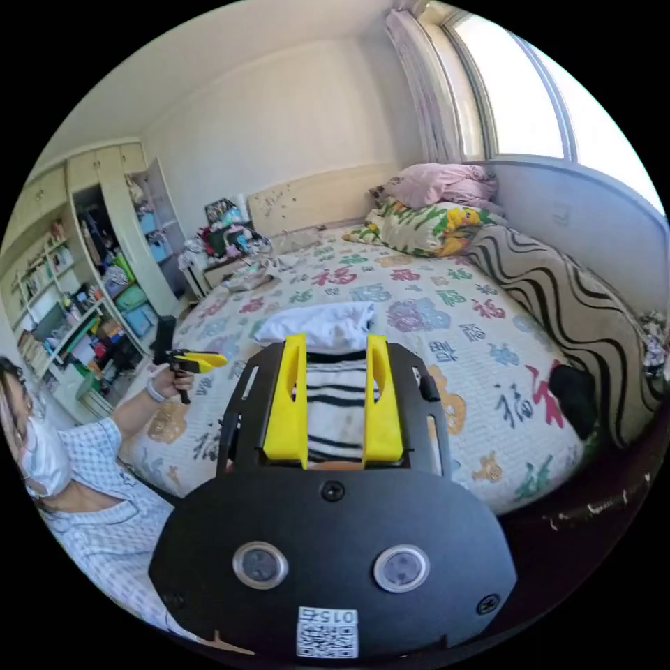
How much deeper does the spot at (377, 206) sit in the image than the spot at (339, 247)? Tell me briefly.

Roughly 42.1 cm farther from the camera.

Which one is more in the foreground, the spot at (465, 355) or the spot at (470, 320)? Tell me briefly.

The spot at (465, 355), by the look of it.

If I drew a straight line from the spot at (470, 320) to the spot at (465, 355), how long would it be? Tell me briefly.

That's roughly 17.6 cm.

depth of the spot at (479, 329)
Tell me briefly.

I'd estimate 54.4 cm.

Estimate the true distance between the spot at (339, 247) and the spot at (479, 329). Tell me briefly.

It's about 125.6 cm.

